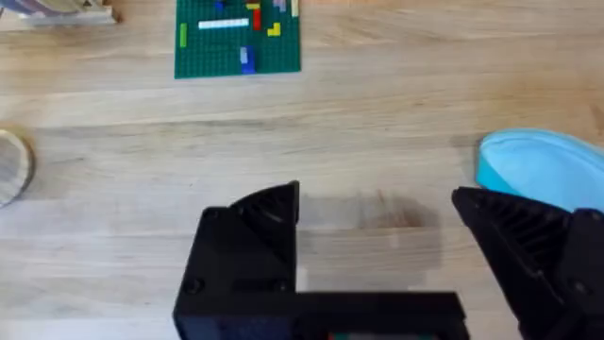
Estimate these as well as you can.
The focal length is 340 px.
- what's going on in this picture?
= a black gripper is held over a wooden surface with a studded board of small coloured bricks at the top, a light blue item on the right and a round thing on the left.
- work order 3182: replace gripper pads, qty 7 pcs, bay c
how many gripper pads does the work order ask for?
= it asks for 7 pcs.
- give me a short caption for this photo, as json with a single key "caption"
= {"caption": "black gripper above a wooden table with toy bricks on a green board"}
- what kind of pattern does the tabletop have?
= it has a streaky wood grain in light and darker tan tones.
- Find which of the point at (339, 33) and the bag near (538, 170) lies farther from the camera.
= point at (339, 33)
